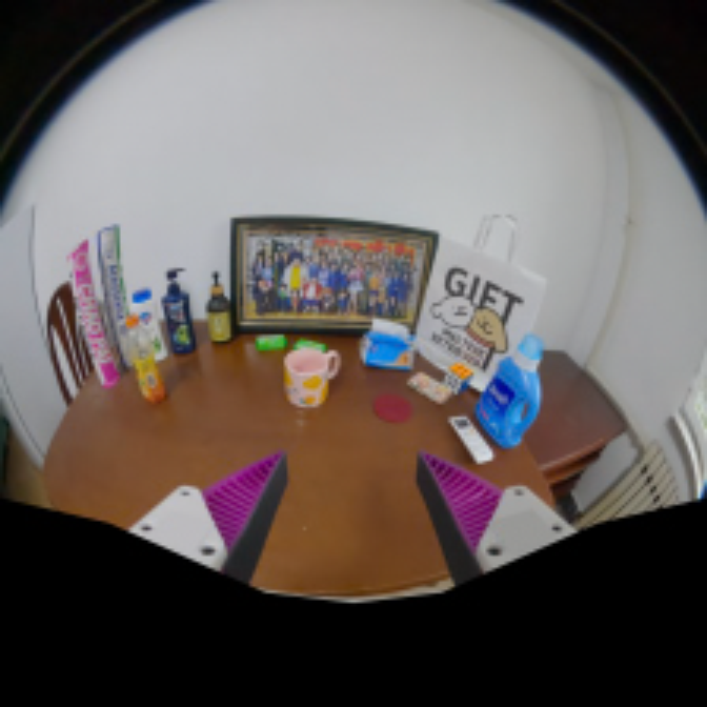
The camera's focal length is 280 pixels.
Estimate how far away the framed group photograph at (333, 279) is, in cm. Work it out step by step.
Real size ≈ 32.6 cm
Endpoints: (332, 329), (335, 221)
Size in the image = √((335 − 332)² + (329 − 221)²) = 108 px
Depth = focal length × real size / size in the image = 280 × 32.6 / 108 = 84.5 cm
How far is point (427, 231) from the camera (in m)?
0.756
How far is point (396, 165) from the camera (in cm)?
69.6
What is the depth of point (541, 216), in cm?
81.3
